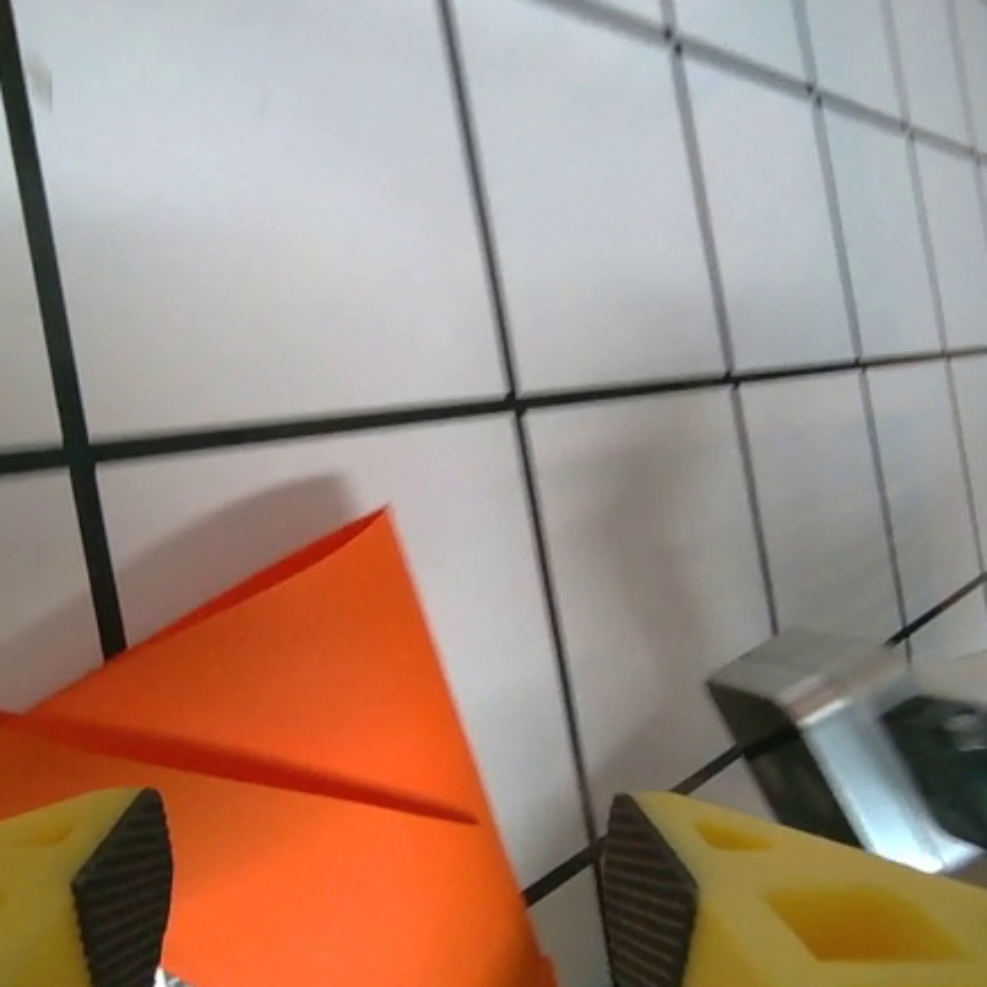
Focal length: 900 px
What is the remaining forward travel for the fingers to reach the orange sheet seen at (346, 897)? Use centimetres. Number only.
3.4
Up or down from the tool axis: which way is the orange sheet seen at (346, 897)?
down
